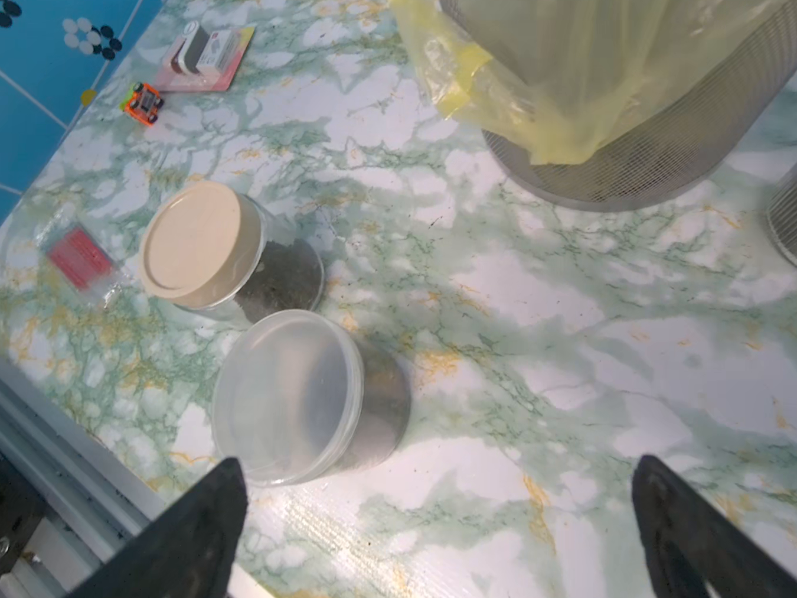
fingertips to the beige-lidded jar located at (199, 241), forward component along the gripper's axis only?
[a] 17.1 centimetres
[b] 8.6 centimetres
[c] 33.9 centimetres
a
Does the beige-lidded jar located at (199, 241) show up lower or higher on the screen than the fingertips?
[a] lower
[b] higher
b
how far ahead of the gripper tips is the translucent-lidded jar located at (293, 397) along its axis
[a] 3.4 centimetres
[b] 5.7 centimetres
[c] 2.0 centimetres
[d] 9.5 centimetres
d
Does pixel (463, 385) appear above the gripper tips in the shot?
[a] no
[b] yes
b
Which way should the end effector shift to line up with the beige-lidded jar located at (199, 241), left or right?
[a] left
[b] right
a
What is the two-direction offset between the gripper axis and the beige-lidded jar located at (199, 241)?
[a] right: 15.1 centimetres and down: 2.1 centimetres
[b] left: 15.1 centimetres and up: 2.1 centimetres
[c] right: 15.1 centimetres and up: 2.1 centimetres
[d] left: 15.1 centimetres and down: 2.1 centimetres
d
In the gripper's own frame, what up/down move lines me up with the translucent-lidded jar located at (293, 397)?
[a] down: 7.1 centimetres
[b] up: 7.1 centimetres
a
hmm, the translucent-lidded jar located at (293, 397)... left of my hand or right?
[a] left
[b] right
a
